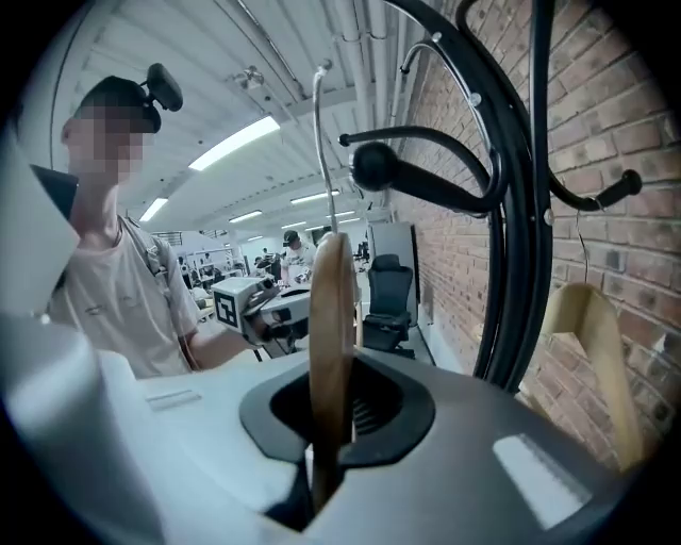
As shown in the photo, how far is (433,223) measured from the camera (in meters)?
1.236

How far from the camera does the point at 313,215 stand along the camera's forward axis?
445.0cm

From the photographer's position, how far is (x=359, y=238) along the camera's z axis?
15.096ft

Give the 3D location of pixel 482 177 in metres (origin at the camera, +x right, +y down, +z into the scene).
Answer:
(0.122, -0.080, 0.104)

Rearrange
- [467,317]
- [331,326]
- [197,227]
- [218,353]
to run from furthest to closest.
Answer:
[197,227] > [467,317] > [218,353] > [331,326]

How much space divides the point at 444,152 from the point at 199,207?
193.68 inches

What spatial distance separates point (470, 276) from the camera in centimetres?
77.3

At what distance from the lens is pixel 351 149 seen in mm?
2304

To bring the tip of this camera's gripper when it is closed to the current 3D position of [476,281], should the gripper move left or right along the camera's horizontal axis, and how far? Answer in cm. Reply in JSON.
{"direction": "right", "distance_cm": 71.6}

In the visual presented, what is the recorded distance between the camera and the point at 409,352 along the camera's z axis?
4.766ft

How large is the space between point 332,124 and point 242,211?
3.518 metres

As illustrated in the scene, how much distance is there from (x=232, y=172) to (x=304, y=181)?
1476mm

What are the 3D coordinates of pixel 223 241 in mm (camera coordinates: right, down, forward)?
(-4115, -932, 4754)

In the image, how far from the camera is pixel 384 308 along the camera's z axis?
5.080 ft

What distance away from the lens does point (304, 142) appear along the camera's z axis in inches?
75.64

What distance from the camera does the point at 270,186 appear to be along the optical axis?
3247 mm

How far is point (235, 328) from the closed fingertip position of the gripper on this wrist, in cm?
18.4

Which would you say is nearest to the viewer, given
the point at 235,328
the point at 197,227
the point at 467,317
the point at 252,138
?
the point at 235,328

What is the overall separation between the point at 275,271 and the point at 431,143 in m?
3.848

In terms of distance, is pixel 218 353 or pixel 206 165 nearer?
pixel 218 353

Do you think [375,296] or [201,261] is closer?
[375,296]

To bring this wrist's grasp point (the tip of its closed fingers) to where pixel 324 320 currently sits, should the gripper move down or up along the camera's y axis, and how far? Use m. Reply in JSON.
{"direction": "up", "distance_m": 0.031}

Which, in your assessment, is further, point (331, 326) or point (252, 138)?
point (252, 138)

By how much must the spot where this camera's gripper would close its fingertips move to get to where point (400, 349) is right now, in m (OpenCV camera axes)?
(0.580, 0.771, 1.373)

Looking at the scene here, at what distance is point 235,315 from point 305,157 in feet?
9.541

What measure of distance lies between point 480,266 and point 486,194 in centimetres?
79.9

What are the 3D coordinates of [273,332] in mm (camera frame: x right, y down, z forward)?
(-106, 98, 224)
